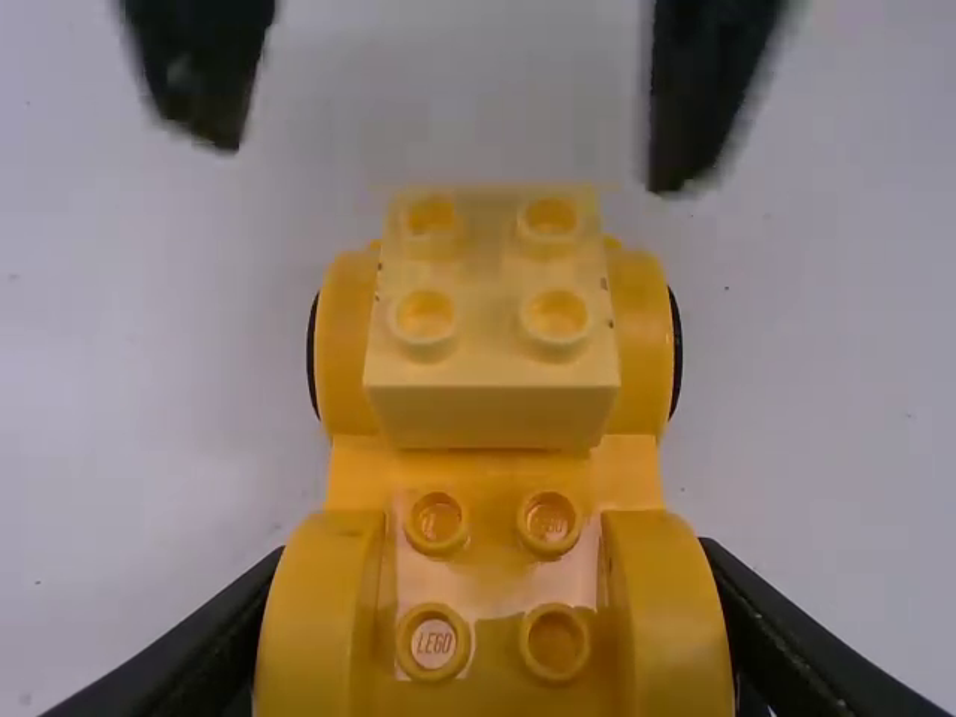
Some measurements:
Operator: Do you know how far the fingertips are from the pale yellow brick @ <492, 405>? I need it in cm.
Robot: 3.5
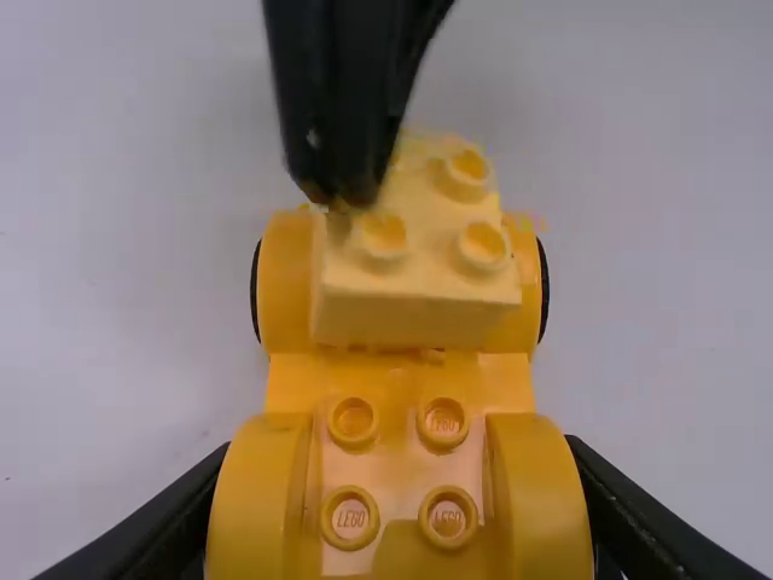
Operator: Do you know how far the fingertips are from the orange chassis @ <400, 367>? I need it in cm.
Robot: 2.0
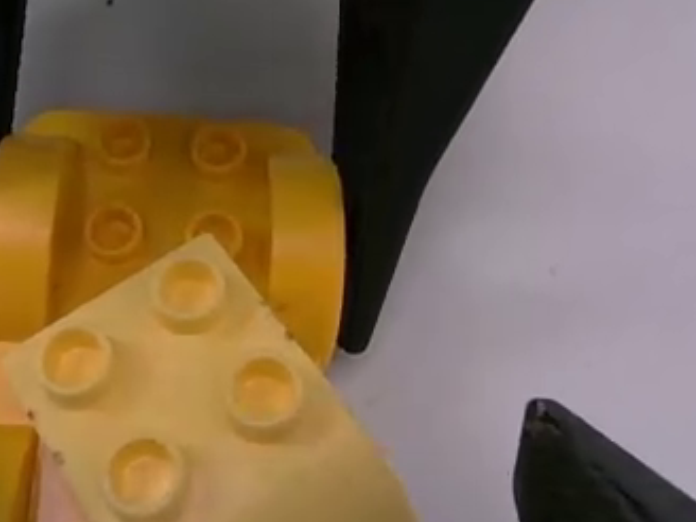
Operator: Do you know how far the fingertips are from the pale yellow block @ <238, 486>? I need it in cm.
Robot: 0.4
